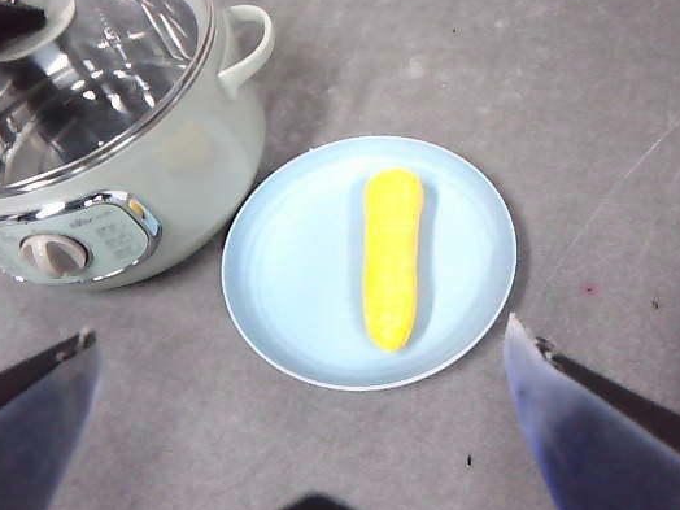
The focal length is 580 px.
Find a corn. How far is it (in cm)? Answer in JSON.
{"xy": [392, 258], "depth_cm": 37.5}
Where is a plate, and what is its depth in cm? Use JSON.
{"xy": [284, 274], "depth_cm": 42.3}
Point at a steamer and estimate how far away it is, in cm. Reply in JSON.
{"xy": [181, 144], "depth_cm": 37.1}
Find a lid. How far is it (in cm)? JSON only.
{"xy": [51, 66], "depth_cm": 48.4}
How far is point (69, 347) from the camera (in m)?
0.115
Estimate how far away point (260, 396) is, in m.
0.380
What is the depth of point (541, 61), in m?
0.490
